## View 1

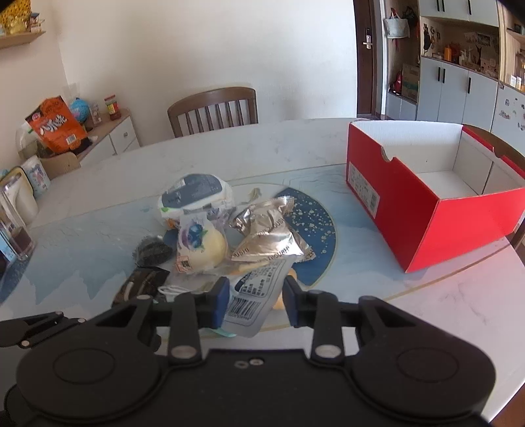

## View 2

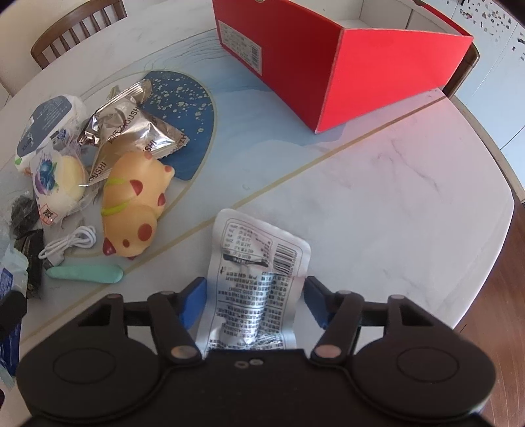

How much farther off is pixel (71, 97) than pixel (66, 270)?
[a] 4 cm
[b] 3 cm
[b] 3 cm
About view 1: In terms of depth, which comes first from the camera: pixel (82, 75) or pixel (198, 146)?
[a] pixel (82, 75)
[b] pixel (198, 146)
[b] pixel (198, 146)
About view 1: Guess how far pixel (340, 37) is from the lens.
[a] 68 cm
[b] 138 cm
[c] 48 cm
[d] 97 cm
[d] 97 cm
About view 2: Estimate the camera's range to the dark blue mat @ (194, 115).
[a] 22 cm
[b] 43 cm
[a] 22 cm
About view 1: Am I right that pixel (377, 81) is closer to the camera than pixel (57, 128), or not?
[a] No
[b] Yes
[a] No
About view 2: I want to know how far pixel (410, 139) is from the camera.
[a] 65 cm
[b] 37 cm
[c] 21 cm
[c] 21 cm
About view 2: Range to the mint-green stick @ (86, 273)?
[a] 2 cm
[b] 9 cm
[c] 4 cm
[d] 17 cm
[d] 17 cm
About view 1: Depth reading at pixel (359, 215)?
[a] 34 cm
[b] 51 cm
[a] 34 cm
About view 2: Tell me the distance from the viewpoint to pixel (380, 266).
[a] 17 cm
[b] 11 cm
[a] 17 cm
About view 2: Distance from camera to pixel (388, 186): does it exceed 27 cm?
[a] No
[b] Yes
[a] No
